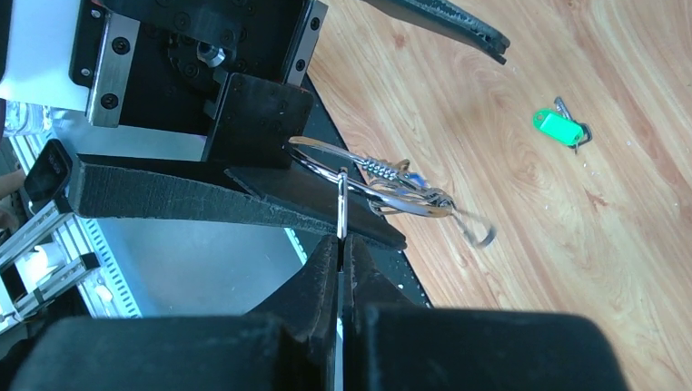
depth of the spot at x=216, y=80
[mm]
163 mm

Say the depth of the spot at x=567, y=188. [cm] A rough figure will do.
39 cm

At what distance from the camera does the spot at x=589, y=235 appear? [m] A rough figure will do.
0.39 m

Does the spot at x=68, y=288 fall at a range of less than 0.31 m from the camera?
no

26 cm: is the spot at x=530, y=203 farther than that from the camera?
yes

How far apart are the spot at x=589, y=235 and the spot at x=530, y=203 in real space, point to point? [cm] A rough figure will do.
6 cm

